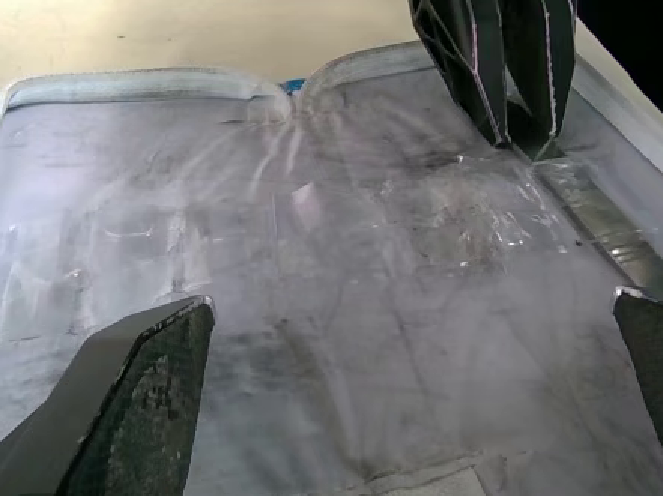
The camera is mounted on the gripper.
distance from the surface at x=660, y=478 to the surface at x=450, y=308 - 4 centimetres
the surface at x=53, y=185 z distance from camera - 15 centimetres
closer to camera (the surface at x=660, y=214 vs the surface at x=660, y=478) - the surface at x=660, y=478
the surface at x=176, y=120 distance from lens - 16 centimetres
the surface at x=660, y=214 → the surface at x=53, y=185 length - 14 centimetres
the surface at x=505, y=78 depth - 15 centimetres
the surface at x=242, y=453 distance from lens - 9 centimetres
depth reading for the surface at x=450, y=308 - 11 centimetres
